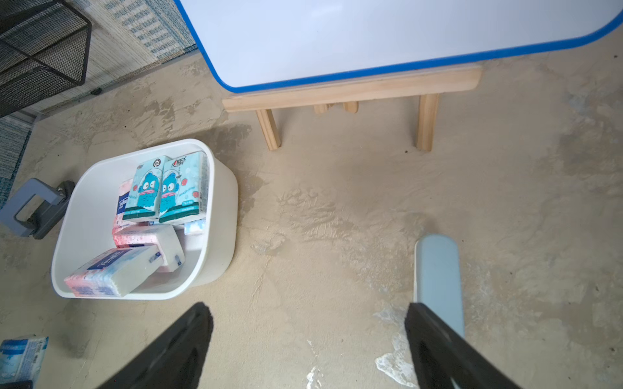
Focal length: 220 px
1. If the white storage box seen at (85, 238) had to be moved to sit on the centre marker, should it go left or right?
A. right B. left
A
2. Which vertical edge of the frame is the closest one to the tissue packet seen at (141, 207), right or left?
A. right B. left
B
